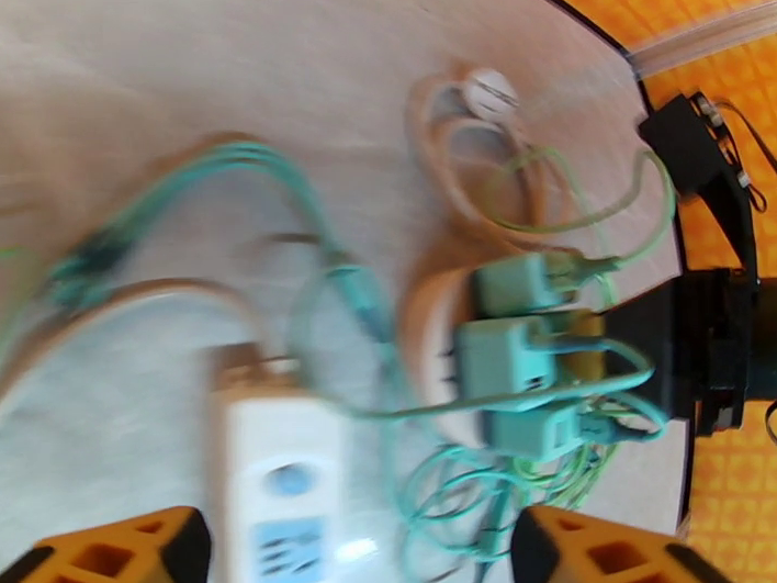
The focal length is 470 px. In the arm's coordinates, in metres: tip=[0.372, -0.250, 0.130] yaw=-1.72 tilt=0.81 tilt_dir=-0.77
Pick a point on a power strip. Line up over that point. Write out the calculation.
Power strip: at (279, 493)
Spot straight below the gripper: (235, 452)
Error right in the picture ≈ 0.018 m
Error up in the picture ≈ -0.019 m
Picture right, in the arm's axes = (cos(yaw), sin(yaw)) = (cos(-1.72), sin(-1.72)) = (-0.149, -0.989)
Picture up, in the arm's axes = (-sin(yaw), cos(yaw)) = (0.989, -0.149)
Move = error right × picture right + error up × picture up = 0.018 × (-0.149, -0.989) + (-0.019) × (0.989, -0.149) = (-0.021, -0.015) m
New position = tip + move = (0.372, -0.250) + (-0.021, -0.015) = (0.351, -0.265) m
Distance to move = √((-0.021)² + (-0.015)²) = 0.026 m
Lined up before the move (within 0.02 m)? 0.026 ≥ 0.02, so no
